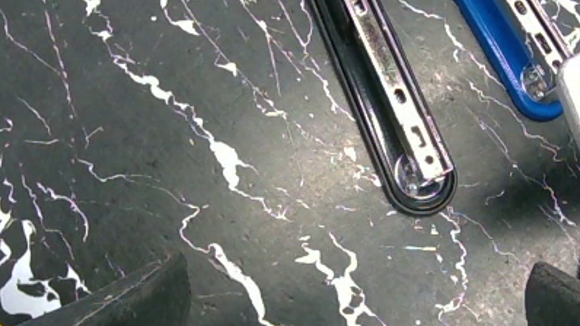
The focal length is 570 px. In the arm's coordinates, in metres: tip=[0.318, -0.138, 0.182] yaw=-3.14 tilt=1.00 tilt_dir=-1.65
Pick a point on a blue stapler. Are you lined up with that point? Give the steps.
Blue stapler: pixel (525, 47)
Spot straight below the gripper: (321, 273)
Error right in the image ≈ 0.108 m
Error up in the image ≈ 0.125 m
Image right, in the arm's axes = (cos(yaw), sin(yaw)) = (cos(-3.14), sin(-3.14)) = (-1.000, -0.002)
Image up, in the arm's axes = (-sin(yaw), cos(yaw)) = (0.002, -1.000)
Move = error right × image right + error up × image up = 0.108 × (-1.000, -0.002) + 0.125 × (0.002, -1.000) = (-0.108, -0.125) m
Target = tip + move = (0.318, -0.138) + (-0.108, -0.125) = (0.210, -0.263) m
Distance to move = √((-0.108)² + (-0.125)²) = 0.165 m
Lined up (within 0.02 m)? 0.165 ≥ 0.02, so no
